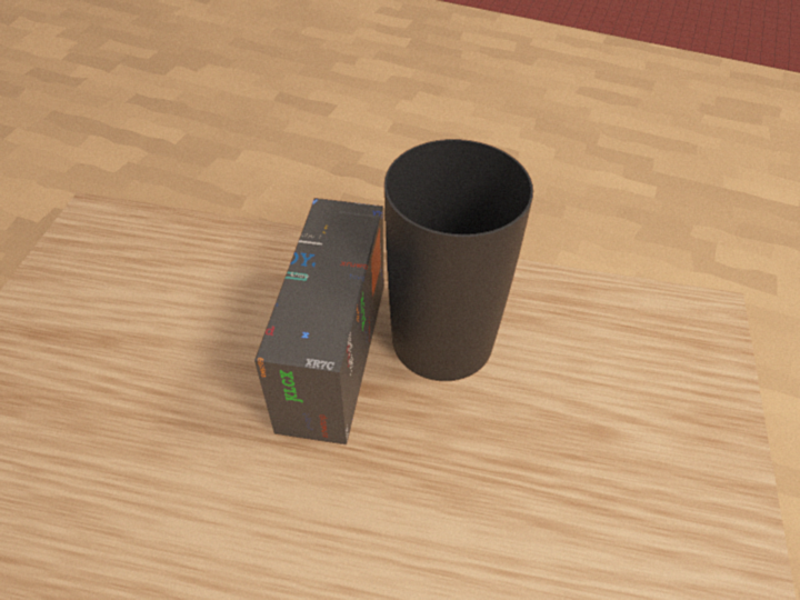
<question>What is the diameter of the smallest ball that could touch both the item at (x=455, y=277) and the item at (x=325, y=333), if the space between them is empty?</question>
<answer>Approximately 0.7cm.</answer>
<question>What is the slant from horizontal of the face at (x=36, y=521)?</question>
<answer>Approximately 0°.</answer>
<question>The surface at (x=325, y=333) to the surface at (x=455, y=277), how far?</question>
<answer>Approximately 5.8cm.</answer>
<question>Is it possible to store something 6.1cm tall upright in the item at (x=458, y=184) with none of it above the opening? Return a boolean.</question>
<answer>True</answer>
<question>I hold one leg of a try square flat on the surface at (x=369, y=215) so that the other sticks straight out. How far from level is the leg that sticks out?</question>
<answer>Approximately 90°.</answer>
